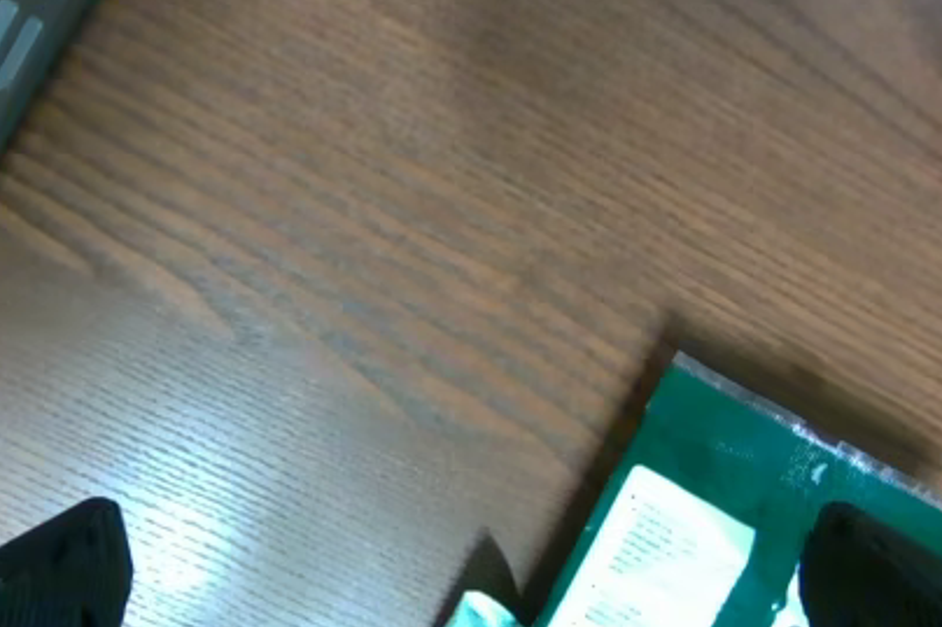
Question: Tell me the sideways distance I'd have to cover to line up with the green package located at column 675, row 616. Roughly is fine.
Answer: right: 79 millimeters

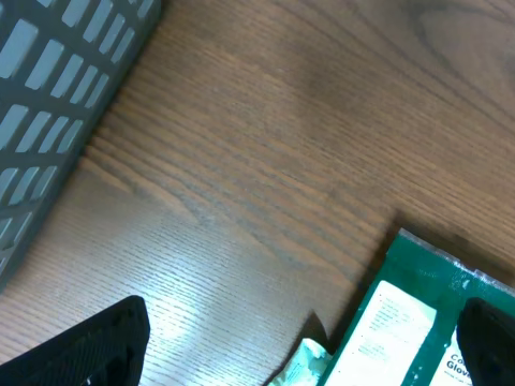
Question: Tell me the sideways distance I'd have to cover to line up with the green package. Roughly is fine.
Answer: right: 79 millimeters

